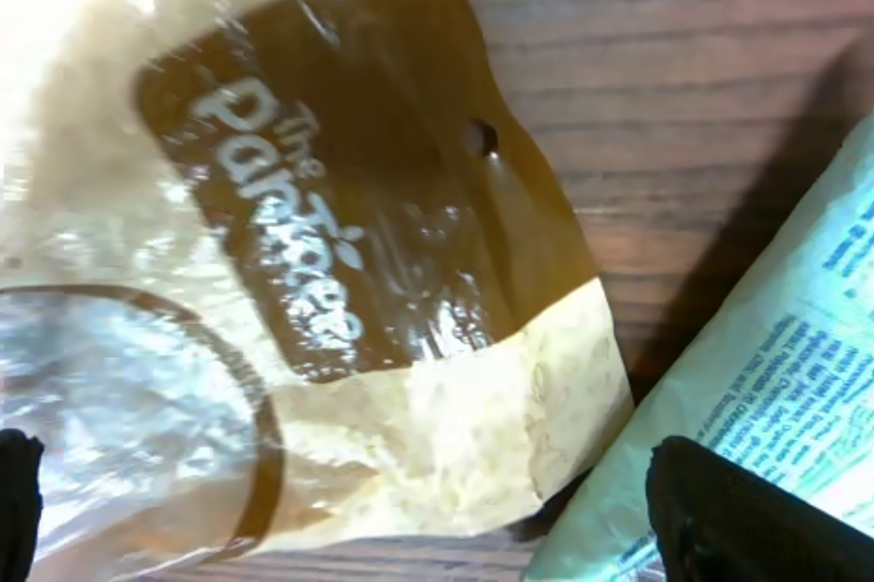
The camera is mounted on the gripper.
1. Which side of the fingers is the brown snack pouch on, and how far over (m)? Return JSON. Positive means right.
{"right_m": -0.015}
2. From this vantage point, how far off is the brown snack pouch (m)? Return JSON.
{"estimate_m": 0.105}
3. Where is the brown snack pouch vertically relative to where my hand is pointing, in the wrist camera image (m)? Return JSON. Positive means up.
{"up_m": 0.044}
